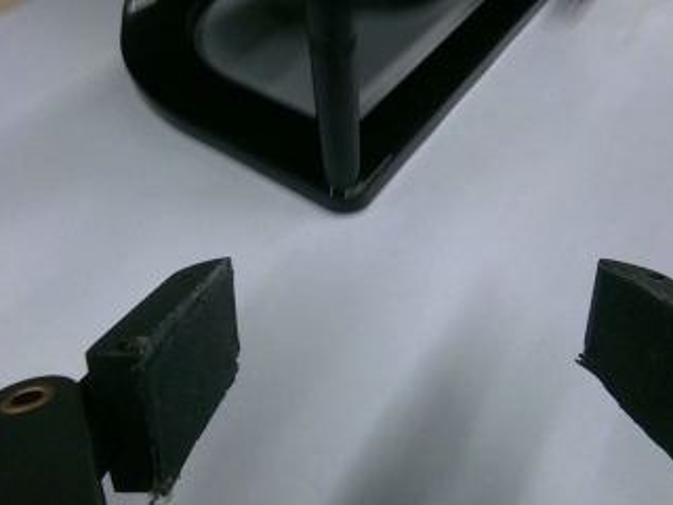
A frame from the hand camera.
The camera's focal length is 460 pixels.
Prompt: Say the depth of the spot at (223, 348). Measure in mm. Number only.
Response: 90

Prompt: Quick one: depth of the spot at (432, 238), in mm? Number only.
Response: 201

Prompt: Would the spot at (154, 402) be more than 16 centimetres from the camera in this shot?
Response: no

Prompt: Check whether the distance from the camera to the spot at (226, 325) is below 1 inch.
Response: no

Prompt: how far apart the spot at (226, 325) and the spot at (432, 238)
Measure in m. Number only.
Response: 0.129

